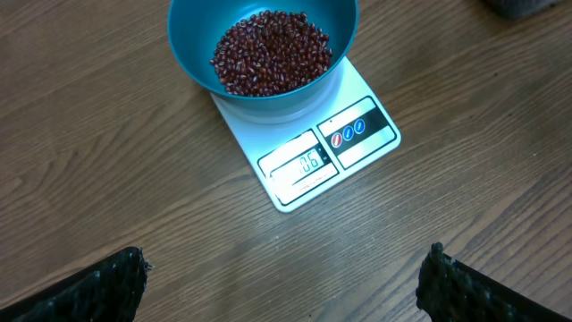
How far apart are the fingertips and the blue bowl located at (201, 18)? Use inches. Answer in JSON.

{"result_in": 10.9}

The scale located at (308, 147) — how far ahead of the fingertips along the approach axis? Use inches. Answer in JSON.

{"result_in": 8.3}

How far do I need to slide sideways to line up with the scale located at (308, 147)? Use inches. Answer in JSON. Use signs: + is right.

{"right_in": 0.9}

